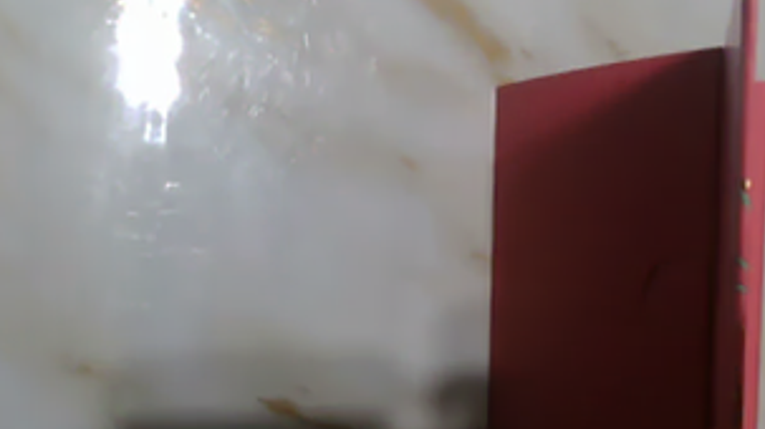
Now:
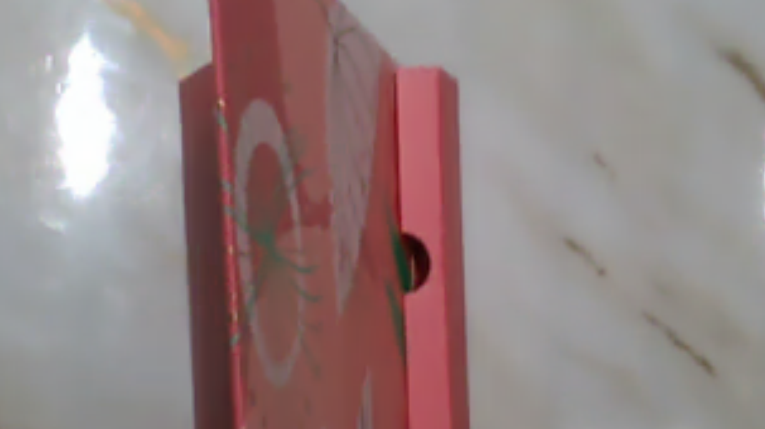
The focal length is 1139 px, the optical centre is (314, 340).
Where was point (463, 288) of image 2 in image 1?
[761, 296]
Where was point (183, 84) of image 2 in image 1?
[504, 89]
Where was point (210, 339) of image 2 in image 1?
[512, 338]
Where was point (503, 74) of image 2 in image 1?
out of view
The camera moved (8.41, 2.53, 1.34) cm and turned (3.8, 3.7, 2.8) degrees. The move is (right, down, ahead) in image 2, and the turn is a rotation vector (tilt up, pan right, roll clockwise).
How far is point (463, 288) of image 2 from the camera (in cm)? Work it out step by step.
Match in image 1: (761, 296)
Lens distortion: small
With the camera's turn undone = (761, 296) rotated by (-3.8, -3.7, -2.8) degrees = (677, 352)
Shift in x = 677 - 463 = 214 px
Pixels from centre = 677 - 314 = 363 px
Depth = (focal length * move right - pixels from centre * move ahead) / shift = (1139 * 8.41 - 363 * 1.34) / 214 = (9578.99 - 486.42) / 214 = 9092.57 / 214 = 42.5 cm
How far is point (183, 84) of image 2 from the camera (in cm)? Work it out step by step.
Match in image 1: (504, 89)
Lens distortion: small
With the camera's turn undone = (504, 89) rotated by (-3.8, -3.7, -2.8) degrees = (417, 162)
Shift in x = 417 - 183 = 234 px
Pixels from centre = 417 - 314 = 103 px
Depth = (focal length * move right - pixels from centre * move ahead) / shift = (1139 * 8.41 - 103 * 1.34) / 234 = (9578.99 - 138.02) / 234 = 9440.97 / 234 = 40.3 cm
